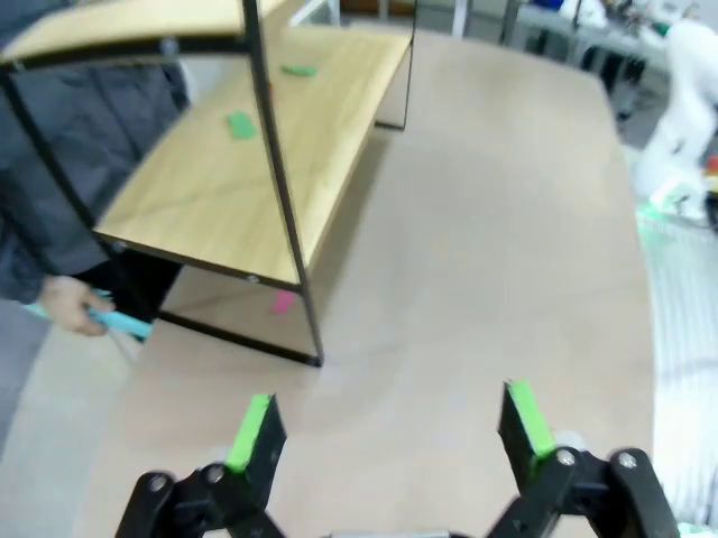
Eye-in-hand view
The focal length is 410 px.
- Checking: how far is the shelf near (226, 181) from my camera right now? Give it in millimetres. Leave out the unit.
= 328
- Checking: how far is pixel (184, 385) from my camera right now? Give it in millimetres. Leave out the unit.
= 396
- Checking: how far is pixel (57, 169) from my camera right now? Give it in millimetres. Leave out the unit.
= 243
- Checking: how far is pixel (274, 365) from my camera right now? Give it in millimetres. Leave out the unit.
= 411
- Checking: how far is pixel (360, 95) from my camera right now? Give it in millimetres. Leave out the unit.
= 396
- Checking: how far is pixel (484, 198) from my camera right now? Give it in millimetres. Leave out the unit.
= 539
